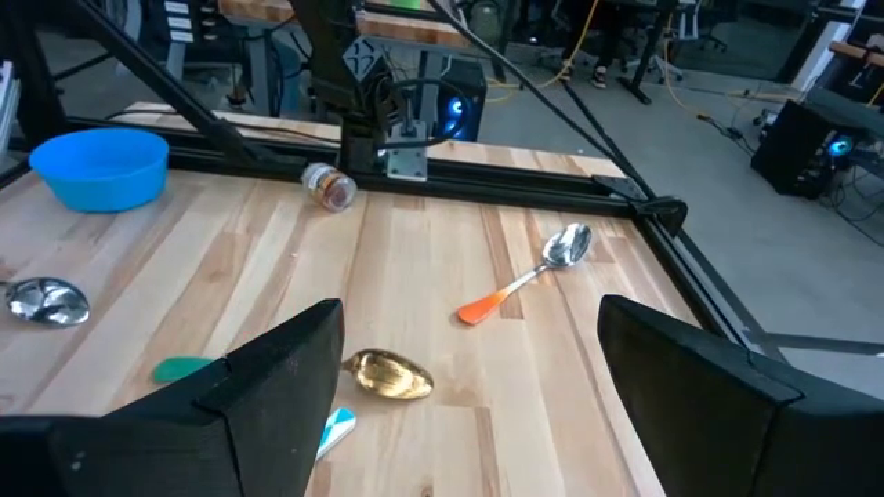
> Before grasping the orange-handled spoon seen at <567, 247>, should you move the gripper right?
Yep.
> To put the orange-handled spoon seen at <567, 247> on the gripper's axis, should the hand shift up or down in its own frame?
down
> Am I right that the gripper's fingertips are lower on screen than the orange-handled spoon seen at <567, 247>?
Yep.
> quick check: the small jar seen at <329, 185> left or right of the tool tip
left
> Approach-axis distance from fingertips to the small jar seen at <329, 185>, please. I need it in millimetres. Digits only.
399
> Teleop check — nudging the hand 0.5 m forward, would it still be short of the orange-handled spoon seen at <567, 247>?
Nope.
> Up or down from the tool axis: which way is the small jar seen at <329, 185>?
down
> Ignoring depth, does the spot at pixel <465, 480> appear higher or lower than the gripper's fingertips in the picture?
Lower.
